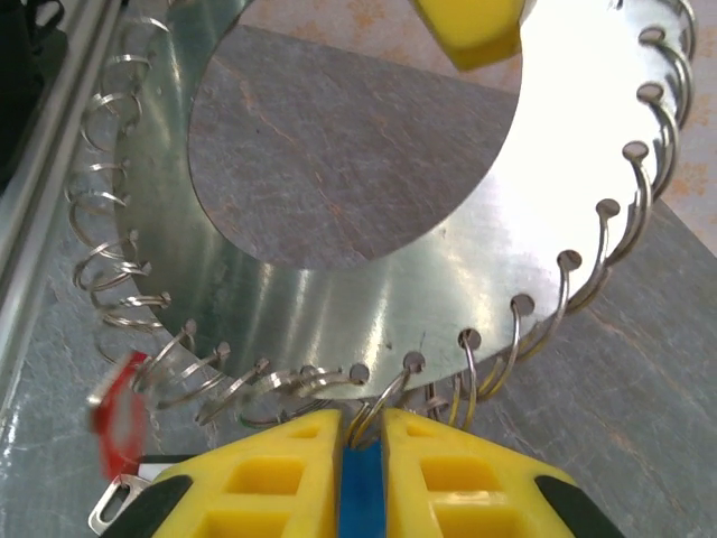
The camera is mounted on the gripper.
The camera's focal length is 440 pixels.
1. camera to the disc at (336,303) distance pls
9.2 centimetres.
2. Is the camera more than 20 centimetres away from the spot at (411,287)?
No.
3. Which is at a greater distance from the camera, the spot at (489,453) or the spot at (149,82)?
The spot at (149,82).
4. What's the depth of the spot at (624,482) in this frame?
28.2 centimetres.
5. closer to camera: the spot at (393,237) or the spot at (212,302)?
The spot at (212,302).
